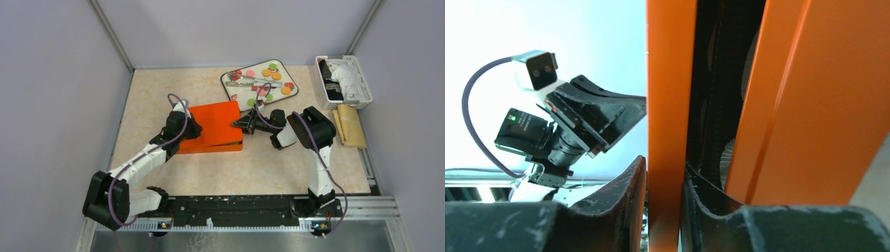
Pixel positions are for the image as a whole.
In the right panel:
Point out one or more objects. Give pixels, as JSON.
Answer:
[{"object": "box wall", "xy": [808, 105]}]

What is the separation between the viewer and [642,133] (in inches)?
32.49

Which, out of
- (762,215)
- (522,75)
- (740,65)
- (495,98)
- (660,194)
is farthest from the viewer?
(495,98)

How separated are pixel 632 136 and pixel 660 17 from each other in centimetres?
77.4

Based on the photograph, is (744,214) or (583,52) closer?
(744,214)

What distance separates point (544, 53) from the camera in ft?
0.936

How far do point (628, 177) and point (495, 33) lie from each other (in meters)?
0.759

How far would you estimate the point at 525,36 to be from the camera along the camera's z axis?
63.6cm

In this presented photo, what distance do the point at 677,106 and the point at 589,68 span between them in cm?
67.7

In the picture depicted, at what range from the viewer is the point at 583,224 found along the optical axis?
0.143ft

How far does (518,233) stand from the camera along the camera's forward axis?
3.1 cm

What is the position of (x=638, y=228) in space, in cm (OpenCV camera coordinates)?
(-1.4, 4.9, 11.0)

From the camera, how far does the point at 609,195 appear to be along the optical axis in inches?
3.22

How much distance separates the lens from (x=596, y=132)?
0.288 meters

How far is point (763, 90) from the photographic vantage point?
9.7 cm

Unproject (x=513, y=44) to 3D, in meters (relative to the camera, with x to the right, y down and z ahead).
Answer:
(-0.443, -0.240, 0.644)

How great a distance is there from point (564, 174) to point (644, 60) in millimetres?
431

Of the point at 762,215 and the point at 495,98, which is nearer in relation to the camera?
the point at 762,215
